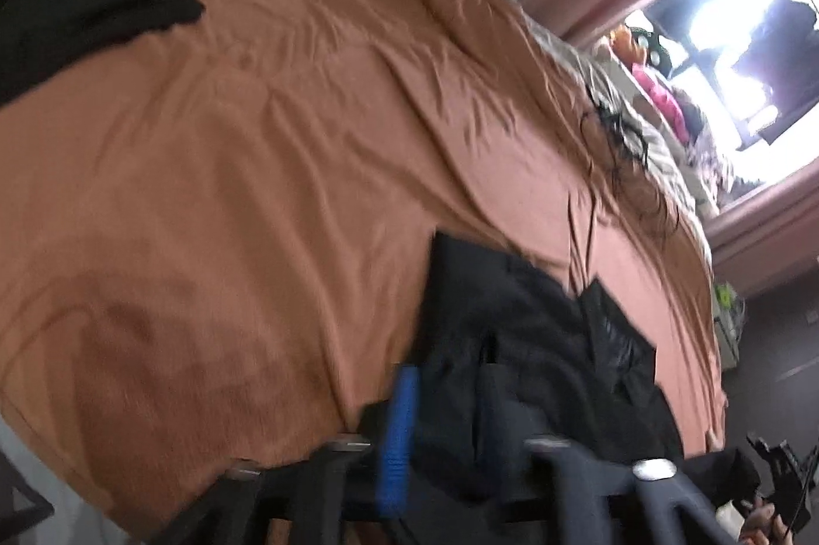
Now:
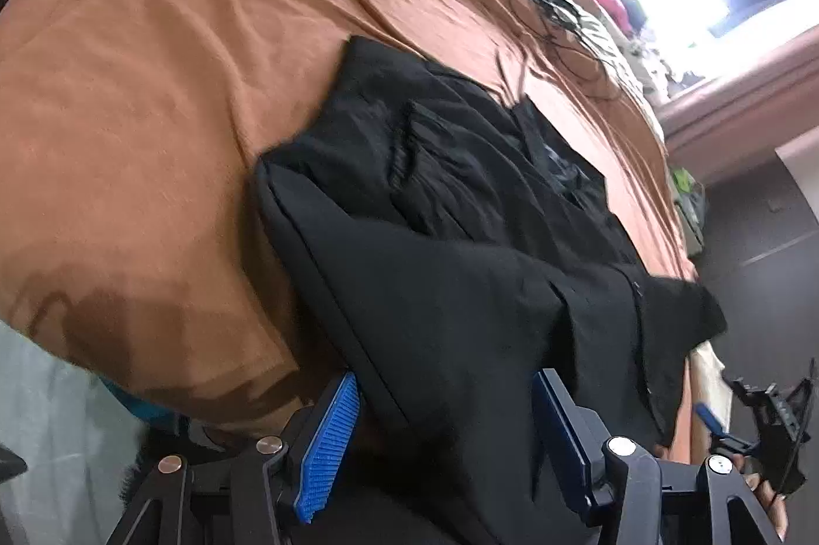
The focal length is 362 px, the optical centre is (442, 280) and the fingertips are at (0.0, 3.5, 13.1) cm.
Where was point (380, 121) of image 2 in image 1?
[469, 372]
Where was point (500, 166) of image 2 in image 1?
[566, 383]
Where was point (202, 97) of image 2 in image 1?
[296, 344]
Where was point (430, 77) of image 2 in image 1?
[514, 292]
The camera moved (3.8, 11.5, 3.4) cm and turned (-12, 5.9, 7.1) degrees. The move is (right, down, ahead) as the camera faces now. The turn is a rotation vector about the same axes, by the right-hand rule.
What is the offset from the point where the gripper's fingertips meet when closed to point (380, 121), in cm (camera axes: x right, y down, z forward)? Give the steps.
Match in image 1: (469, 372)
Lens distortion: too large to triangulate
Depth by eye ≈ 22.5 cm
Right of the camera ≈ -4.2 cm
Down from the camera ≈ -10.8 cm
Offset = (right, down, depth) − fingertips = (-4.2, -10.8, 22.5) − (0.0, 3.5, 13.1) = (-4.2, -14.3, 9.4) cm
Would the fingertips close on that exact spot? no
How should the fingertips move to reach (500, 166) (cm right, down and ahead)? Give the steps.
Match in image 1: (566, 383)
Lens distortion: too large to triangulate
Depth by eye ≈ 30.0 cm
Right of the camera ≈ 5.1 cm
Down from the camera ≈ -10.0 cm
Offset = (right, down, depth) − fingertips = (5.1, -10.0, 30.0) − (0.0, 3.5, 13.1) = (5.1, -13.5, 16.9) cm
Would the fingertips close on that exact spot? no
